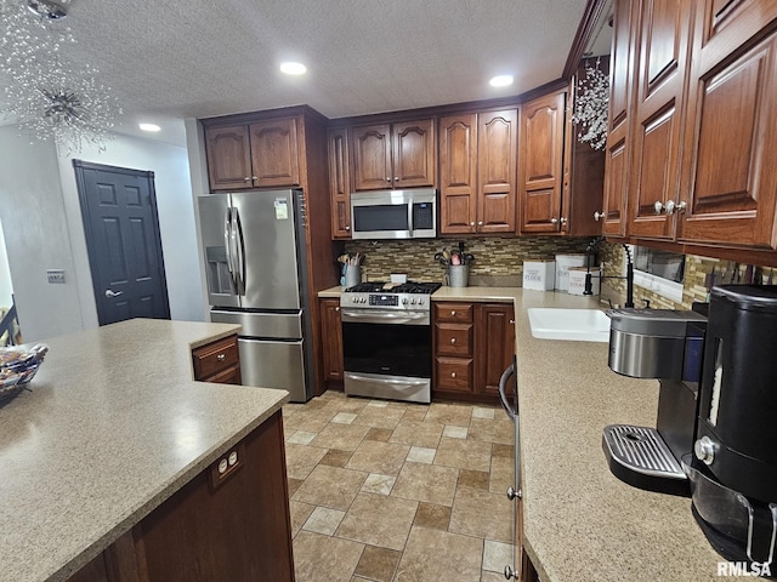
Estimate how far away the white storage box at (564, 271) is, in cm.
295.3
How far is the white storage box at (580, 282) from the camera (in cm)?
276.4
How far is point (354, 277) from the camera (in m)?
3.475
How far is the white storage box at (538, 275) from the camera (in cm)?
302.0
